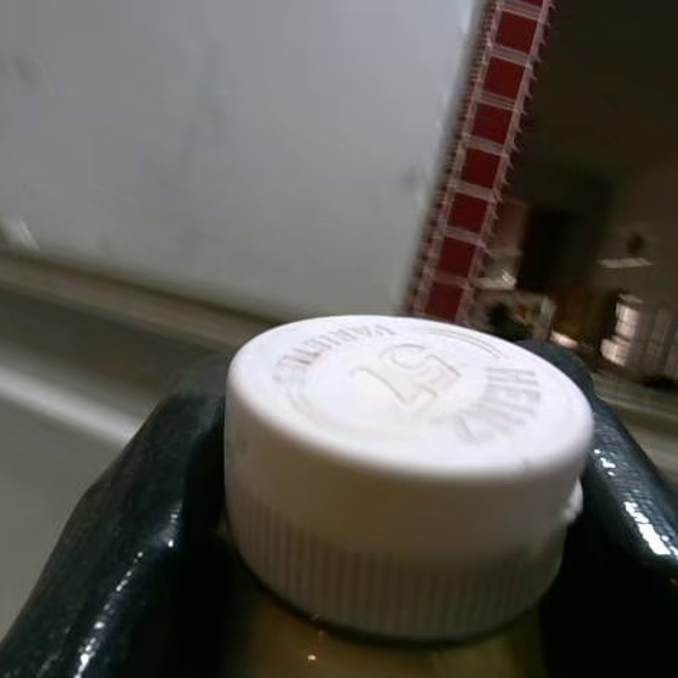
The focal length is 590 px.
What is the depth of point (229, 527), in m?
0.064
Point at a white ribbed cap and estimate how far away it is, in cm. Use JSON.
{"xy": [409, 419], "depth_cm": 6.0}
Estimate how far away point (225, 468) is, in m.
0.066
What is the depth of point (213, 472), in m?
0.065
